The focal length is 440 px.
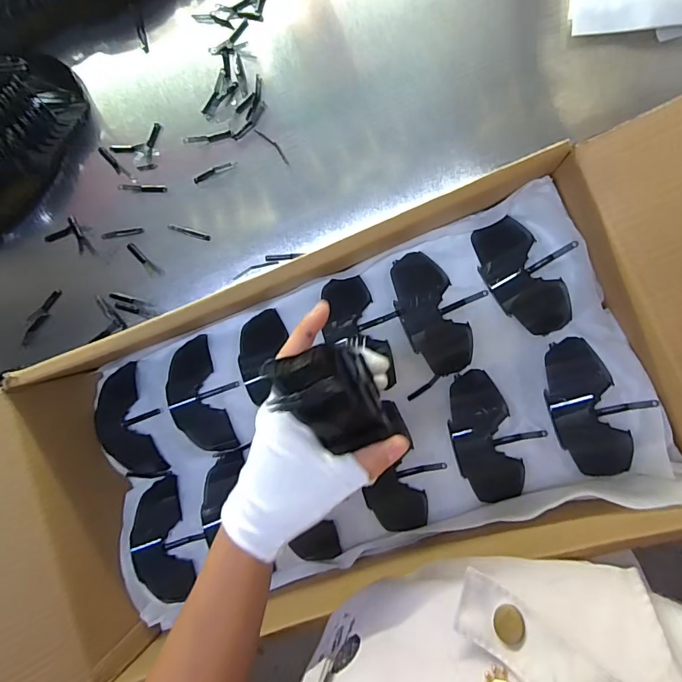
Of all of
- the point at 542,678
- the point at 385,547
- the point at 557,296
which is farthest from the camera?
the point at 385,547

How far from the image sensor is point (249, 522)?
11.74 inches

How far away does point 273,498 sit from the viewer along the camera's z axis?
29.5 cm

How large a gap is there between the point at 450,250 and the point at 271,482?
0.286 metres

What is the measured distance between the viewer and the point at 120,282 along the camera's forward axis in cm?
50.5

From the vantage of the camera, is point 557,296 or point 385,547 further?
point 385,547

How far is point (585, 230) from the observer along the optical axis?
370 millimetres

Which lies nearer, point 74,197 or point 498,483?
point 498,483

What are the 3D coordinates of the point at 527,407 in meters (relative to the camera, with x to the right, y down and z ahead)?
(0.187, 0.063, 0.438)

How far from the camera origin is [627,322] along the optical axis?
376 mm

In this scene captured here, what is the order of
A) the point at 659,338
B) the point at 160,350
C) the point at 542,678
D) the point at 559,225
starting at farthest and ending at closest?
the point at 160,350 > the point at 559,225 > the point at 659,338 > the point at 542,678

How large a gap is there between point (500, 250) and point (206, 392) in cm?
35.0

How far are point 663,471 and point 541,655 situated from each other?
0.875ft

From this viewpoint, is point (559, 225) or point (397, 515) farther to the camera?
point (397, 515)

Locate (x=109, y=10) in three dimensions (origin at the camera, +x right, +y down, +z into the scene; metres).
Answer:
(-0.257, -0.371, 0.475)

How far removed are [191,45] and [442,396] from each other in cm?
47.1

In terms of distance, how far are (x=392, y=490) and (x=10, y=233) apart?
526mm

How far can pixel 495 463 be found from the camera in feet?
1.456

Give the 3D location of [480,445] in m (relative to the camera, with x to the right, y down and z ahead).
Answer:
(0.140, 0.100, 0.445)

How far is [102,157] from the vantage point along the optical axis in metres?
0.494

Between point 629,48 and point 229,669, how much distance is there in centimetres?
59.6

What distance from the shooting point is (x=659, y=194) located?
12.40 inches

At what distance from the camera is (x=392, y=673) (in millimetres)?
257
